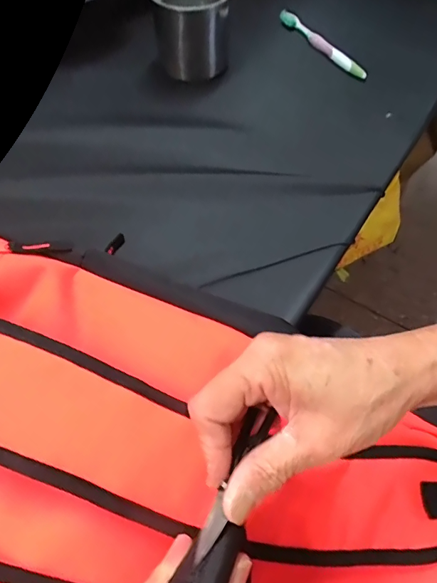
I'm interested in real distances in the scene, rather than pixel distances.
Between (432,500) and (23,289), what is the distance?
34.1 centimetres

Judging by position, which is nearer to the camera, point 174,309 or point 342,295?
point 174,309

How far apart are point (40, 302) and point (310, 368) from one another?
0.22m

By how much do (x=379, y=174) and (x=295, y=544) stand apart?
0.49 meters

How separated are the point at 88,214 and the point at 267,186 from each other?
0.19 metres

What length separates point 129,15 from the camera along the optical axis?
2.280ft

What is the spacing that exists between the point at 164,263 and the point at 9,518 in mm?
245

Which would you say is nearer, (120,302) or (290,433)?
(290,433)

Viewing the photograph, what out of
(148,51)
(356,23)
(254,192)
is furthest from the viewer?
(356,23)

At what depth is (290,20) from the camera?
2.156 ft

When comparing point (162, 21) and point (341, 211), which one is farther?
point (162, 21)

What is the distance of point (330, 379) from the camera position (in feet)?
0.69

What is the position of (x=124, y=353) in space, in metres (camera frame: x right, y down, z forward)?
(-0.070, 0.046, 0.319)

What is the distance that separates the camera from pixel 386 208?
29.73 inches

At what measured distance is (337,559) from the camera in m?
0.30

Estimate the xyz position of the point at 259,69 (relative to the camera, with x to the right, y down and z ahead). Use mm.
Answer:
(61, -332, 651)

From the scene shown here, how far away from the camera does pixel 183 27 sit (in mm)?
538

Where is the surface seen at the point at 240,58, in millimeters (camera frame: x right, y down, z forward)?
(34, -350, 653)

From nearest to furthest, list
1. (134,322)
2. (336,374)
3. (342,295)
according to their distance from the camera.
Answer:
(336,374) < (134,322) < (342,295)

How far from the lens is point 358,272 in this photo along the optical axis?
1.32 meters

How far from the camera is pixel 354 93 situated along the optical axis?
587mm

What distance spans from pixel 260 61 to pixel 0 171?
1.325 feet

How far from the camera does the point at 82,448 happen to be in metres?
0.27
